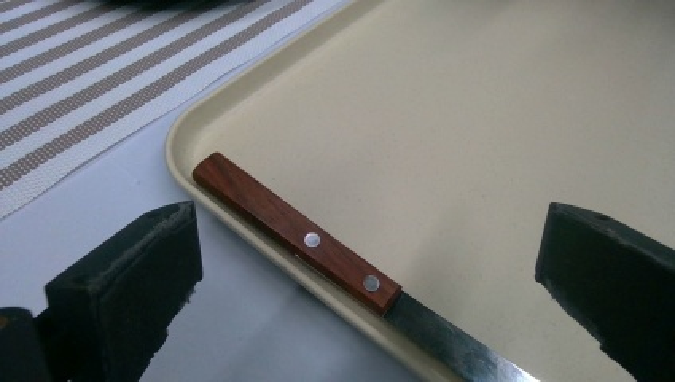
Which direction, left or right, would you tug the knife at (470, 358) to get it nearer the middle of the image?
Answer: left
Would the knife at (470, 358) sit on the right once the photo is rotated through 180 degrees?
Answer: no
